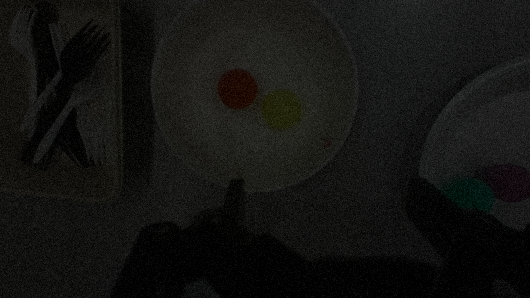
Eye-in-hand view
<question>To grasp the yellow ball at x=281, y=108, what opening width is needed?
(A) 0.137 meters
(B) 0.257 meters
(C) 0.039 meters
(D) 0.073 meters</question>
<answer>(C)</answer>
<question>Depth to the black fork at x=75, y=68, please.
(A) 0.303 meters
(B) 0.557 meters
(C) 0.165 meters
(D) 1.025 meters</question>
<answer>(A)</answer>
